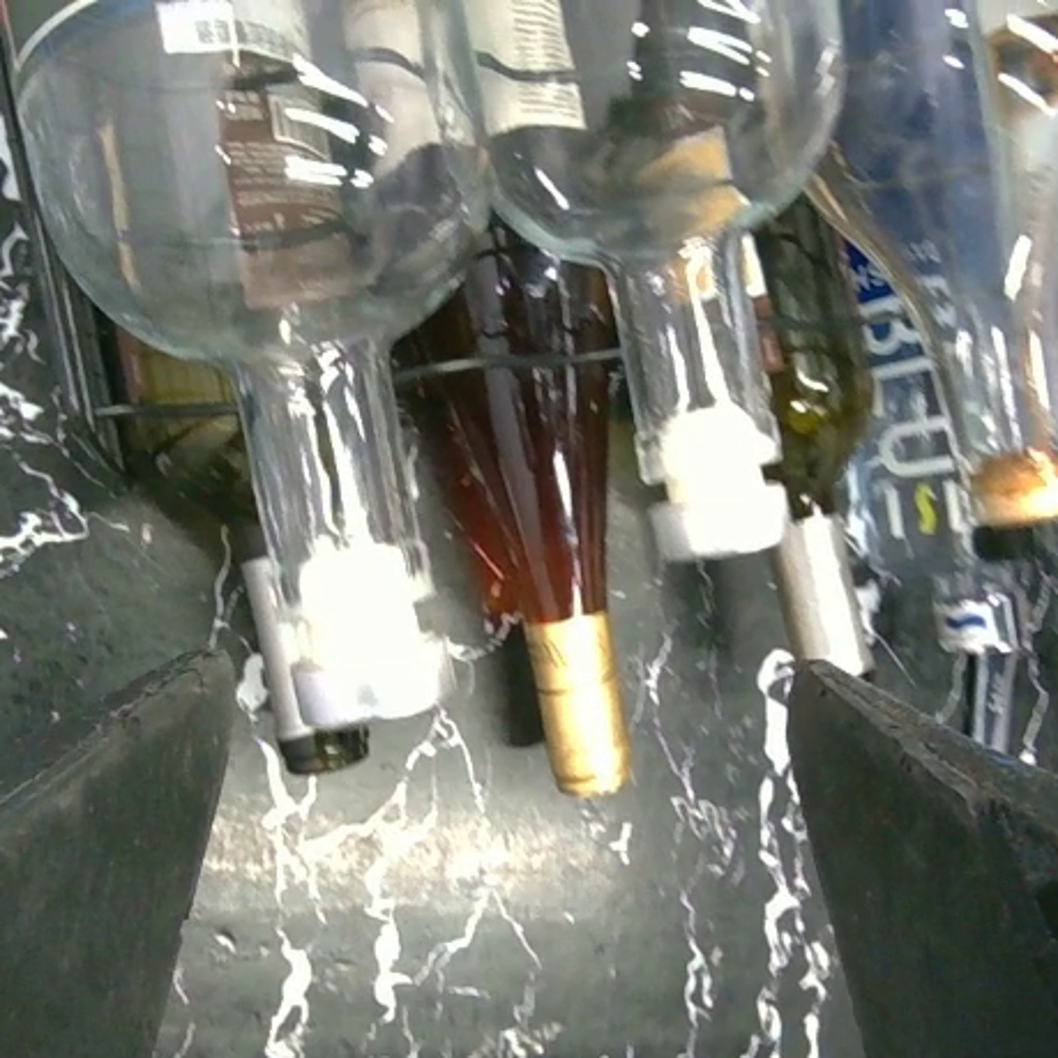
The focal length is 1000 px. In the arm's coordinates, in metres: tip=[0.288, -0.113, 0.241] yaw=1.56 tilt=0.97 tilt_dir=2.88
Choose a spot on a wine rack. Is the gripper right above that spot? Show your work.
Wine rack: pixel (97, 406)
Going straight down, the gripper lands at: (415, 662)
Error right in the image ≈ -0.067 m
Error up in the image ≈ 0.072 m
Image right, in the arm's axes = (cos(yaw), sin(yaw)) = (cos(1.56), sin(1.56)) = (0.011, 1.000)
Image up, in the arm's axes = (-sin(yaw), cos(yaw)) = (-1.000, 0.011)
Move = error right * image right + error up * image up = -0.067 * (0.011, 1.000) + 0.072 * (-1.000, 0.011) = (-0.073, -0.066) m
Goal = tip + move = (0.288, -0.113) + (-0.073, -0.066) = (0.215, -0.179) m
Length of the move = sqrt((-0.073)^2 + (-0.066)^2) = 0.098 m
Lined up (within 0.02 m)? 0.098 >= 0.02, so no
